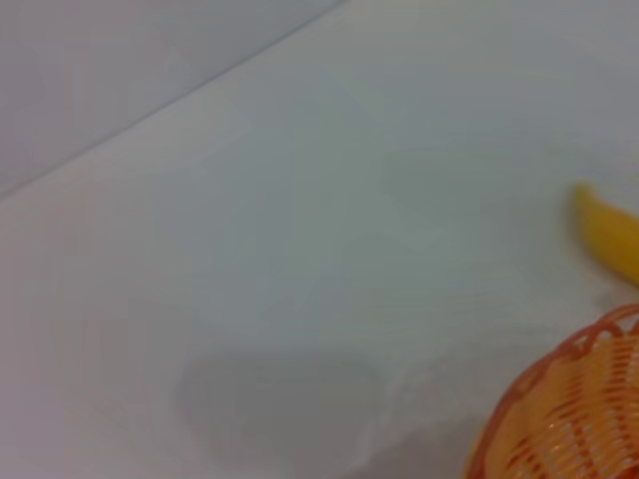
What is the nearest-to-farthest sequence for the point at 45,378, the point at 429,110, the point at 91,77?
the point at 45,378 < the point at 91,77 < the point at 429,110

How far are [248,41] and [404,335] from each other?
0.299 m

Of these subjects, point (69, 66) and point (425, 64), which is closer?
point (69, 66)

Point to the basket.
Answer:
[563,415]

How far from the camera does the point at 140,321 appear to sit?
347 mm

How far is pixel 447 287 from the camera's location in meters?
0.386

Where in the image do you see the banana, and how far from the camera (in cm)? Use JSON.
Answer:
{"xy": [609, 235], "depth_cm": 40.8}

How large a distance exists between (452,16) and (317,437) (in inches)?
18.97

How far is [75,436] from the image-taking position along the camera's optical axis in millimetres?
299

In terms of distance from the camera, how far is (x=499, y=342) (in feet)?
1.187

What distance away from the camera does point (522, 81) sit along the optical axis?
0.559 metres

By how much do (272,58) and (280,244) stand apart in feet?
0.731

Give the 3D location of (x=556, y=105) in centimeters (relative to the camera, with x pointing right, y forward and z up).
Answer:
(21.3, 53.7, 12.0)

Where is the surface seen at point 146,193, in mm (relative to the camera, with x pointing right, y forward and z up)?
(-114, 417, 34)

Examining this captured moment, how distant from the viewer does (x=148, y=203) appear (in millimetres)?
411

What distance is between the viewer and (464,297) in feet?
1.252

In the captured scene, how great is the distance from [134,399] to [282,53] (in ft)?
1.153

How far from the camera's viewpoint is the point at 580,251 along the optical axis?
0.419m

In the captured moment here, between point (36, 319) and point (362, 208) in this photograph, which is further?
point (362, 208)
